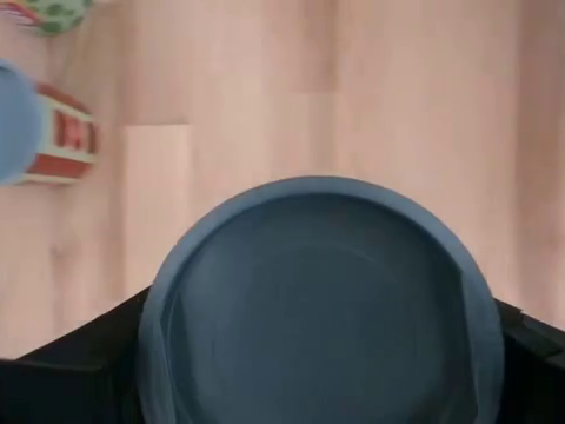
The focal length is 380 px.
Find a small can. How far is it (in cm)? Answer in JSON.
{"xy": [10, 130], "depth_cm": 19.1}
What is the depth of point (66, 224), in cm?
24.5
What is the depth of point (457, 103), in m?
0.23
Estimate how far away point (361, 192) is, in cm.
7.8
